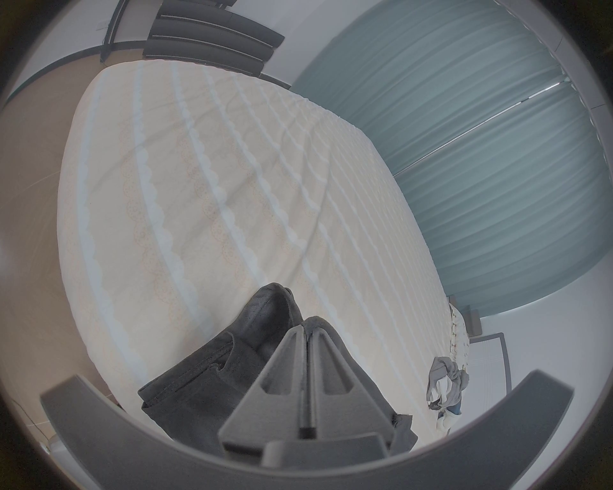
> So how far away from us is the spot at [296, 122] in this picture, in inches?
16in
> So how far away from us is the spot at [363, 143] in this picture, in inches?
33in
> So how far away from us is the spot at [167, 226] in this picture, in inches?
5in
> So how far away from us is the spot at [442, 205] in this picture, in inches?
46in
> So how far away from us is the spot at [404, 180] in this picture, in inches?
51in
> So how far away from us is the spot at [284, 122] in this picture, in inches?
14in
